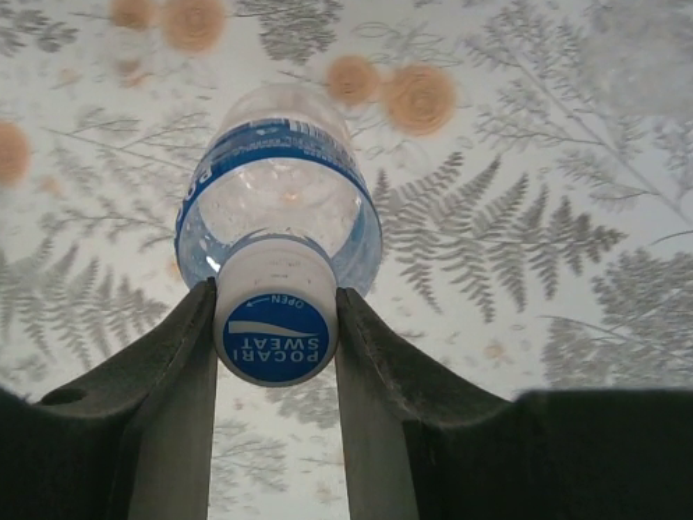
Q: Estimate the bottle cap at <275, 311>'s real width, not how big it looks in the image. A rough figure will do. Tell me briefly.
A: Around 3 cm across.
Q: Report the depth value at the bottle cap at <275, 311>. A rough figure will do. Tell me briefly.
A: Roughly 12 cm from the viewpoint.
